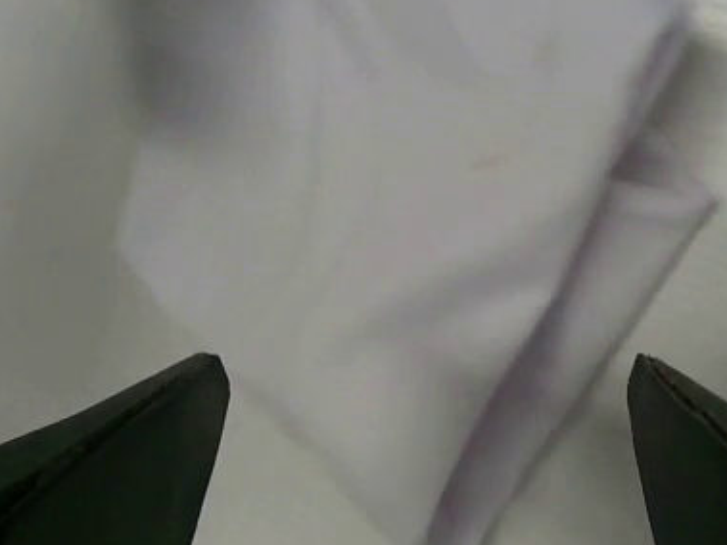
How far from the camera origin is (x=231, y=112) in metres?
0.316

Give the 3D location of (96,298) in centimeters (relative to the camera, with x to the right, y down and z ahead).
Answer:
(-14.4, 1.4, 42.9)

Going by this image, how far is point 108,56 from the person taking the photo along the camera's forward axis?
1.323 feet

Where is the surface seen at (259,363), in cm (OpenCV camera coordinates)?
(-4.1, 3.7, 31.4)

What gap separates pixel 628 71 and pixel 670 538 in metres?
0.123

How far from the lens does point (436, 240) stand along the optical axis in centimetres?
23.7

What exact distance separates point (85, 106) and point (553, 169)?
296 mm

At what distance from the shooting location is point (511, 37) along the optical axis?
21.6 cm

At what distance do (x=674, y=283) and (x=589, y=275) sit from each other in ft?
0.094

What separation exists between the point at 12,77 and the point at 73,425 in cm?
41.3

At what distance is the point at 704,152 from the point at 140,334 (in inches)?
11.64

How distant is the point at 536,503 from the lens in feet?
0.874

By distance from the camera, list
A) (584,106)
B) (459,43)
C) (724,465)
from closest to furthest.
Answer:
(724,465), (584,106), (459,43)

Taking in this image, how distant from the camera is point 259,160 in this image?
0.306 m

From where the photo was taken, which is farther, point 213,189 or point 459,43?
point 213,189

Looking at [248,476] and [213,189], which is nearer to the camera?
[213,189]

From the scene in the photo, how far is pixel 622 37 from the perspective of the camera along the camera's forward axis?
19.3 centimetres

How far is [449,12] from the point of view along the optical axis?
0.757ft

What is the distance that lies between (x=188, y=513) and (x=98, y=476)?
0.036 m

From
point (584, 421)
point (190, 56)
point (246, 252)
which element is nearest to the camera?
point (584, 421)

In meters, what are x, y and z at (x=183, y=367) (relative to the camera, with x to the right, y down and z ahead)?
(-0.031, 0.017, 0.136)

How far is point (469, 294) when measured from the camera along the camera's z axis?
0.229 meters

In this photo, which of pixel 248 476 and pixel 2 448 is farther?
pixel 248 476
